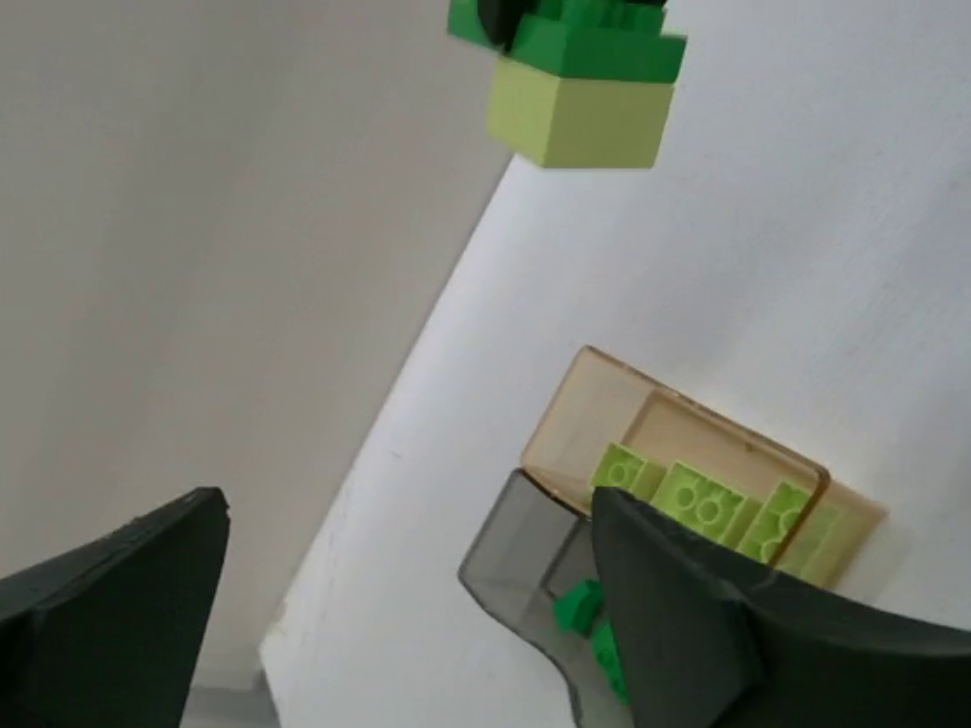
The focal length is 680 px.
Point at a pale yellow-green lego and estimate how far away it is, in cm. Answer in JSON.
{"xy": [567, 122], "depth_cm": 14.7}
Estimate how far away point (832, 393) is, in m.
0.33
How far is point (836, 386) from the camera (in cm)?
32.8
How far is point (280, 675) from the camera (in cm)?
70.0
